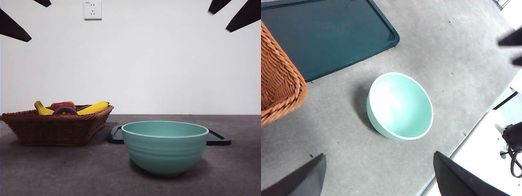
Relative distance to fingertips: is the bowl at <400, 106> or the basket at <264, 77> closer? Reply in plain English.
The hand is nearer to either the bowl at <400, 106> or the basket at <264, 77>, and that one is the basket.
